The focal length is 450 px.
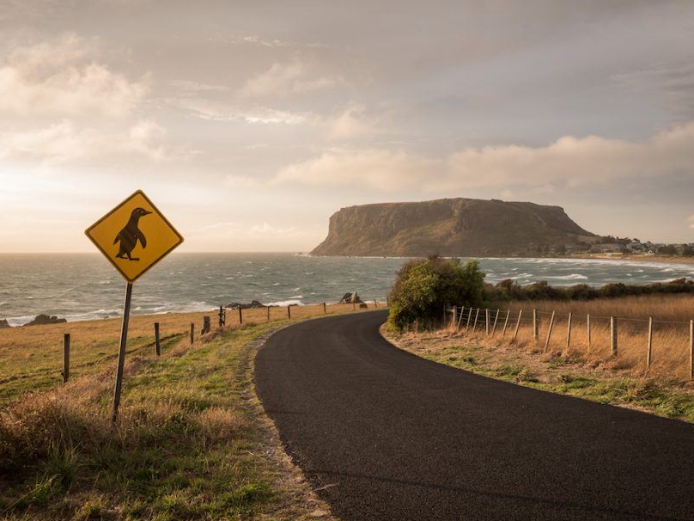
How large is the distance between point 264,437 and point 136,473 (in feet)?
8.85

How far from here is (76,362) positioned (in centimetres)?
2419

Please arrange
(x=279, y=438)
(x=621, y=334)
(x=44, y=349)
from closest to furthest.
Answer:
(x=279, y=438), (x=621, y=334), (x=44, y=349)

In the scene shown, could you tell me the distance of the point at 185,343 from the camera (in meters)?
25.7

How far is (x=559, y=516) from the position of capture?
519cm

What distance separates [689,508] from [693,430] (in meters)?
3.94

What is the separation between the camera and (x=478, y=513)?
17.3 ft

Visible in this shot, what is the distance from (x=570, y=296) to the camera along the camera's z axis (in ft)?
167

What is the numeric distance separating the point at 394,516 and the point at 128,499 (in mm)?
3163

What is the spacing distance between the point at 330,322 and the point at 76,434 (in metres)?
29.1

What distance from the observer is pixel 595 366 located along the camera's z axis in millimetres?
14619

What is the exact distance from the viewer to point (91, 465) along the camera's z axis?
6211mm

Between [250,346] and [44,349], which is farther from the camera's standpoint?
[44,349]

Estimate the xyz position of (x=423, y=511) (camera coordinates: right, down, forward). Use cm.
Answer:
(90, 297, 534)

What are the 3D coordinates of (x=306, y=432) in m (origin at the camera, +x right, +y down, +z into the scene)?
(-0.79, 3.33, 8.74)

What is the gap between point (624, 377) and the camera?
509 inches

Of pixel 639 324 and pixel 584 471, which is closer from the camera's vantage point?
pixel 584 471

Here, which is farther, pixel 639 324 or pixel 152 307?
pixel 152 307

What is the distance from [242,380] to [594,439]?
390 inches

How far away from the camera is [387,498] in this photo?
5.72 m

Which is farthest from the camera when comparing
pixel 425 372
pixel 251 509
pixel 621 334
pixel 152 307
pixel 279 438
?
pixel 152 307

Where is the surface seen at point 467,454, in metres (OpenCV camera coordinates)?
(1.94, 3.13, 7.28)

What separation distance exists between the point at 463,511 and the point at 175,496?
344 cm
